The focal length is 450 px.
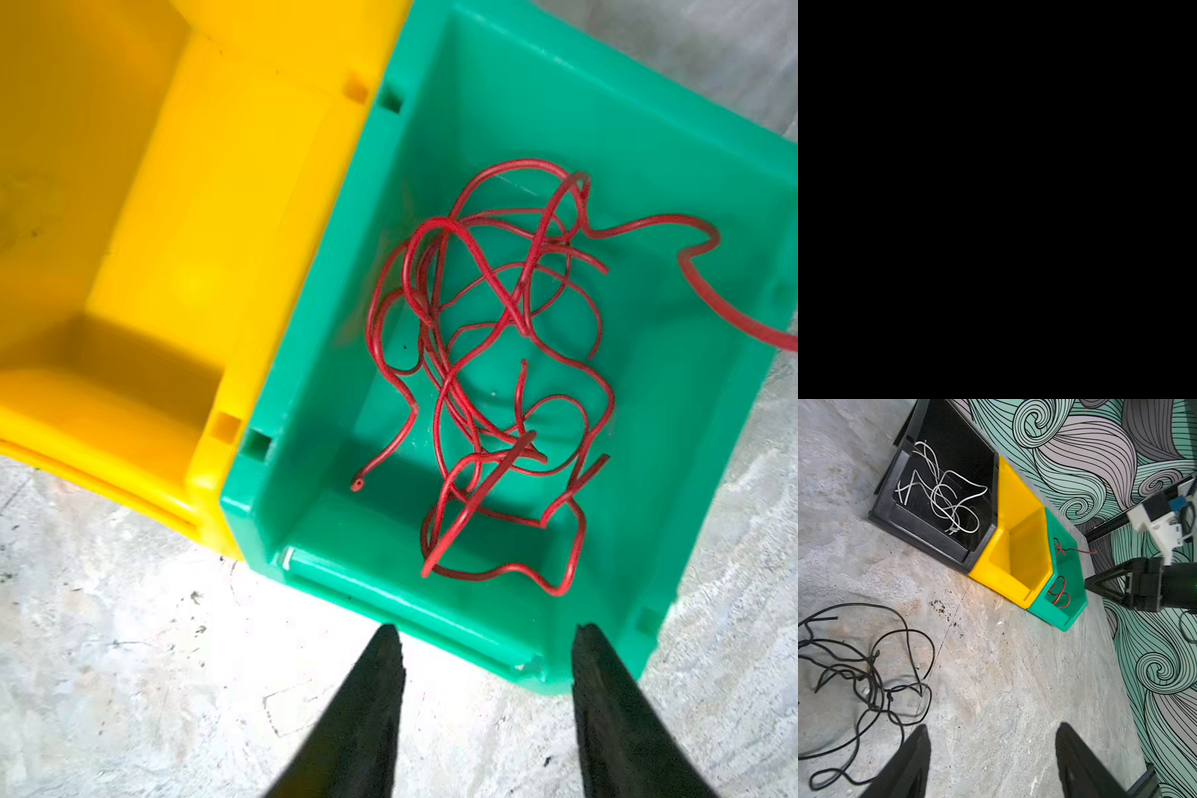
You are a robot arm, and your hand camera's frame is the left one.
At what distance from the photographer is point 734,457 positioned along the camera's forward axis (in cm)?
17.3

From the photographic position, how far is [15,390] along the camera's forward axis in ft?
0.610

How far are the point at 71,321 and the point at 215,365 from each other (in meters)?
0.057

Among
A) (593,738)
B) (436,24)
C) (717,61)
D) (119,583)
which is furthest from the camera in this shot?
(119,583)

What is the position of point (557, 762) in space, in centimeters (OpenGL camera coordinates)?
(7.2, -15.4, -19.5)

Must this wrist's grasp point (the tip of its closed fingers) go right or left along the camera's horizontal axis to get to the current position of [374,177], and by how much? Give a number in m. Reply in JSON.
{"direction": "left", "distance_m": 0.023}

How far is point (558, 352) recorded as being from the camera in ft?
0.595

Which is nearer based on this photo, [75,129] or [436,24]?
[436,24]

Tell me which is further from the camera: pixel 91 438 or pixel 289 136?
pixel 289 136

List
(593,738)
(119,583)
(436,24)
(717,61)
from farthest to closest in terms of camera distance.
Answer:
(119,583) > (717,61) > (436,24) > (593,738)

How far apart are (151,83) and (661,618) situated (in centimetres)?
25.1

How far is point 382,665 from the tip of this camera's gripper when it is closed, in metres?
0.023

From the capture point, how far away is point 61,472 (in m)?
0.187

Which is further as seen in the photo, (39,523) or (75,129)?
(39,523)

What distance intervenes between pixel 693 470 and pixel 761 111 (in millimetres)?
164

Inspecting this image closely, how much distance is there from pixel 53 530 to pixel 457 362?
19.1 centimetres

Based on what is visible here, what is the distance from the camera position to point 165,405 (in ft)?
0.691

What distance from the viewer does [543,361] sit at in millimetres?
183

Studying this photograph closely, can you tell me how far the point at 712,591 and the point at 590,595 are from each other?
0.093 m

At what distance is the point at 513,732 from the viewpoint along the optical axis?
0.648 ft

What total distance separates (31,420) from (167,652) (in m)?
0.111

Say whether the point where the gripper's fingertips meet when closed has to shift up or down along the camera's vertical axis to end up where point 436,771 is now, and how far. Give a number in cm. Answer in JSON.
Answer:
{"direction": "down", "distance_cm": 10.8}

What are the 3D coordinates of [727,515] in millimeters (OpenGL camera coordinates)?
(145, -49, -175)

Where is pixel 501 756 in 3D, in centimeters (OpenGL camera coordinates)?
(4.7, -15.1, -19.9)

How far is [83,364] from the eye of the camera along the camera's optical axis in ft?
0.704

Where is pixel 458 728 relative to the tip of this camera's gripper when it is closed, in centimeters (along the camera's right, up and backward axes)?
(1.1, -9.0, -10.9)

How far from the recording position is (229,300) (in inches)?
8.06
